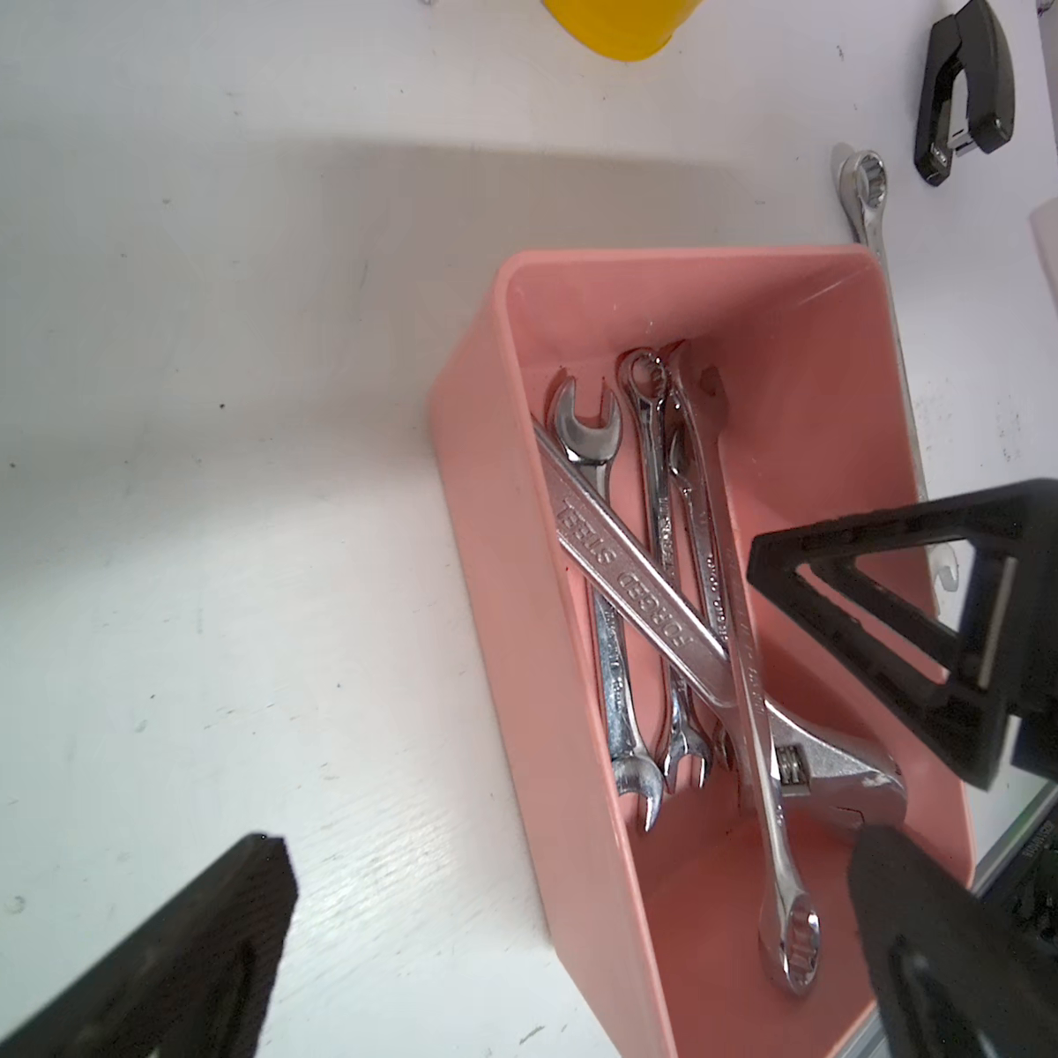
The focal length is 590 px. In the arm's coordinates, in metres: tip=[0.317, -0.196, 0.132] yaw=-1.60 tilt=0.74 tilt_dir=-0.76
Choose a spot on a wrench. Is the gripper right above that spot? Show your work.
Wrench: pixel (588, 443)
Going straight down, the gripper lands at: (390, 702)
Offset right in the picture ≈ 0.075 m
Offset up in the picture ≈ 0.088 m
Picture right, in the arm's axes = (cos(yaw), sin(yaw)) = (cos(-1.60), sin(-1.60)) = (-0.029, -1.000)
Picture up, in the arm's axes = (-sin(yaw), cos(yaw)) = (1.000, -0.029)
Move = offset right * picture right + offset up * picture up = 0.075 * (-0.029, -1.000) + 0.088 * (1.000, -0.029) = (0.086, -0.078) m
New position = tip + move = (0.317, -0.196) + (0.086, -0.078) = (0.403, -0.274) m
Distance to move = sqrt(0.086^2 + (-0.078)^2) = 0.116 m
Lined up (within 0.02 m)? 0.116 >= 0.02, so no
